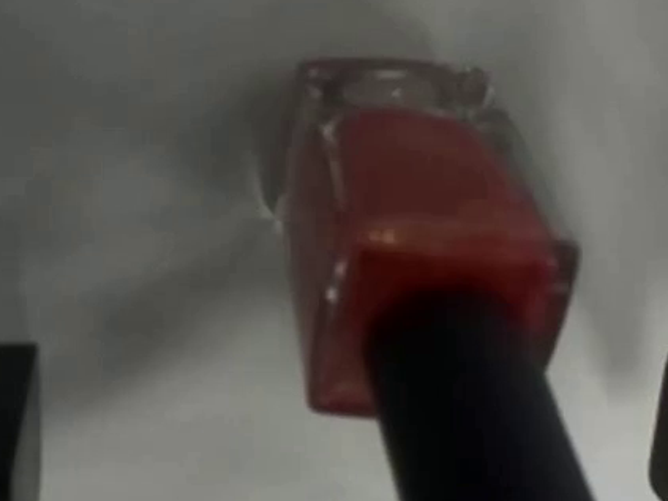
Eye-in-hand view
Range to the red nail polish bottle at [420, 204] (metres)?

0.132 m

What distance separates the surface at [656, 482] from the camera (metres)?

0.171 m

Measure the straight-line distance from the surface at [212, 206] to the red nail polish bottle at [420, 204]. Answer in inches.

1.9 in

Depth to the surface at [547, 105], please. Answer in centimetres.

17.4 cm

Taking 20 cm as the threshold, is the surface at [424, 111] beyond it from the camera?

no

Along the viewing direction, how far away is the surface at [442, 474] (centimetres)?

11.5 cm

